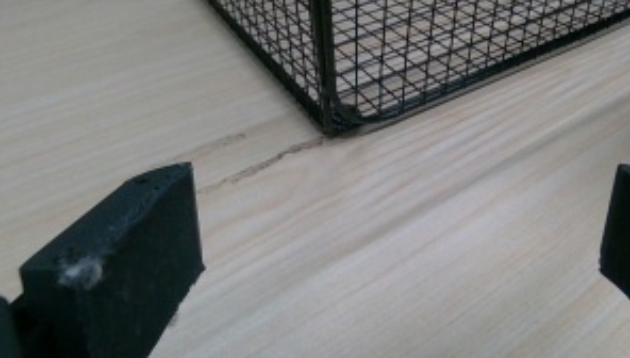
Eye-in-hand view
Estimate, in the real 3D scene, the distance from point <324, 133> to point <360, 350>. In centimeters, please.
I get 10.5 centimeters.
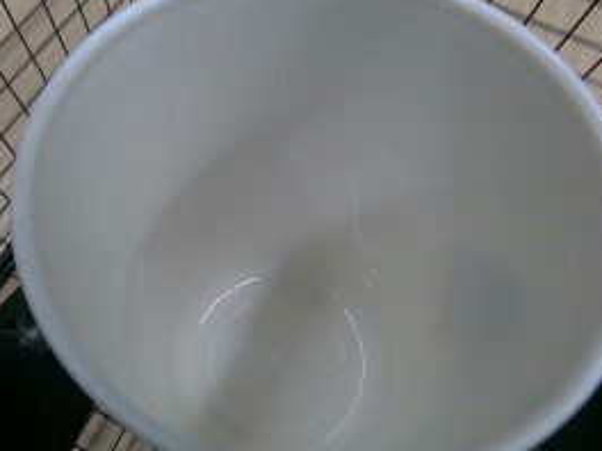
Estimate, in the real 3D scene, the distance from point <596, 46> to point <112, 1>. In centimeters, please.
I get 25.5 centimeters.
